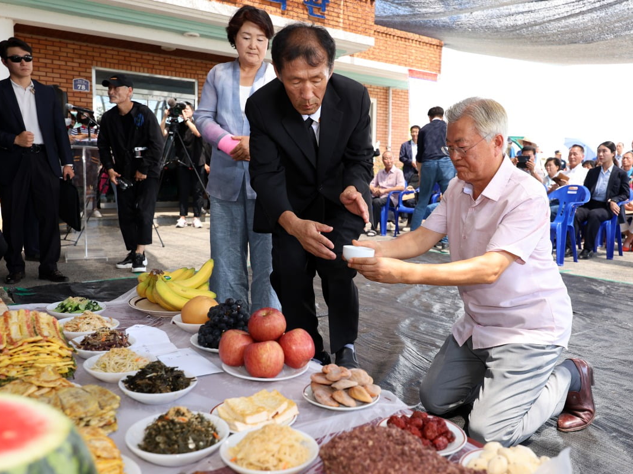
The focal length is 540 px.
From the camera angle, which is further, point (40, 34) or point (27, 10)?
point (40, 34)

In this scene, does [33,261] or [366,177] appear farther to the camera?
[33,261]

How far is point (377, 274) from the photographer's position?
5.84 ft

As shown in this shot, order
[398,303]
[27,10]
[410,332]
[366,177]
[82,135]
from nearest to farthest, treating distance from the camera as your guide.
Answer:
[366,177], [410,332], [398,303], [27,10], [82,135]

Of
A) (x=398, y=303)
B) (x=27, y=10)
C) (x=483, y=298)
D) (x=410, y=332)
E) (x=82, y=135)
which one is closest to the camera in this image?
(x=483, y=298)

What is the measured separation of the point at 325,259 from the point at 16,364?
1289mm

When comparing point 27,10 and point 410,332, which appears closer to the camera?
point 410,332

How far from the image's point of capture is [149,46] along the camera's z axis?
35.6ft

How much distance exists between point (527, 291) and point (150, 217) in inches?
179

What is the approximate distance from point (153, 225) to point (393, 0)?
5.78m

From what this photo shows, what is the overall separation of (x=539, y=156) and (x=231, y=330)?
367 inches

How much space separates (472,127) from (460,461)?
46.8 inches

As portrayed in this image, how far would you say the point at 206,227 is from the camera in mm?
9793

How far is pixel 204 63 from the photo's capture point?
38.3ft

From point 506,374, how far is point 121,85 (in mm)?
4702

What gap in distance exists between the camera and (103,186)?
8.80 metres

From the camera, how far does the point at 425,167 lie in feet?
26.0

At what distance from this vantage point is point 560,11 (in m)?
8.66

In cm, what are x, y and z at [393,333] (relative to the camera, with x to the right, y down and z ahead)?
(52, 65, 361)

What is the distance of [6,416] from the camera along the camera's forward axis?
48 centimetres

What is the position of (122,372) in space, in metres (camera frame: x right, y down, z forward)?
(-0.57, 0.40, 1.59)

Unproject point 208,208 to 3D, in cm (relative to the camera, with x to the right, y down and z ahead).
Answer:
(-224, -60, 1120)

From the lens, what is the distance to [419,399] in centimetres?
254
